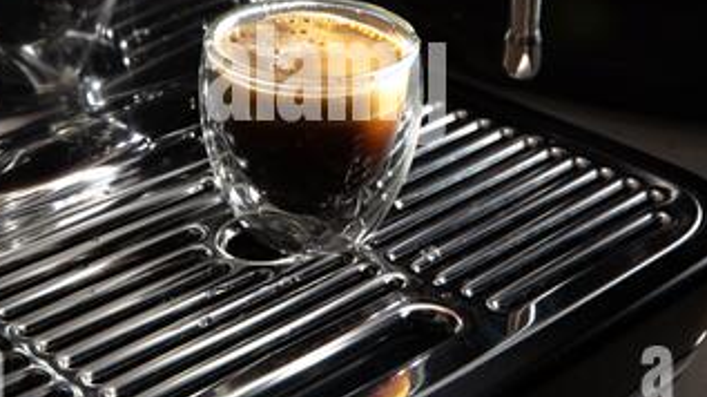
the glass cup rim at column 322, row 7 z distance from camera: 627 mm
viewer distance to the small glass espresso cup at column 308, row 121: 579 mm
